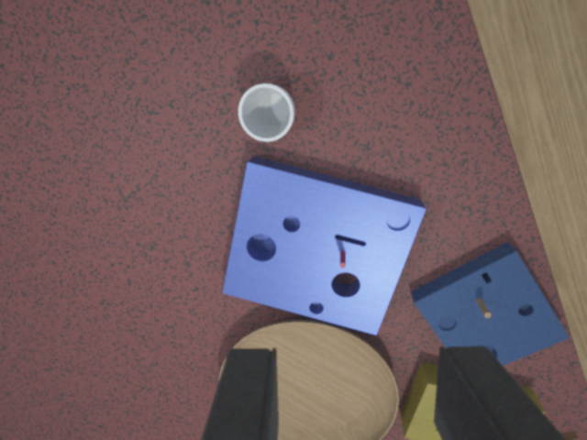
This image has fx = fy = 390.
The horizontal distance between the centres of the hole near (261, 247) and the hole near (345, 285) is 98 millimetres.
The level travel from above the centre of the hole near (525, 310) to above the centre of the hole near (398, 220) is 168 millimetres.
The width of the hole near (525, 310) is 15 millimetres.
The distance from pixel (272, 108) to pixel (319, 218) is 117 millimetres.
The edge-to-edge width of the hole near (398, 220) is 23 millimetres.
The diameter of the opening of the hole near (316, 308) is 16 millimetres.
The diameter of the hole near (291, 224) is 18 millimetres.
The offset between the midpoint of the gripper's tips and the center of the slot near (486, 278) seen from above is 186 millimetres.
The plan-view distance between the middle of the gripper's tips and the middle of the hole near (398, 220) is 76 millimetres.
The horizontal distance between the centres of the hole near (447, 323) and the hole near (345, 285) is 119 millimetres.
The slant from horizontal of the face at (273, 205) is 0 deg.
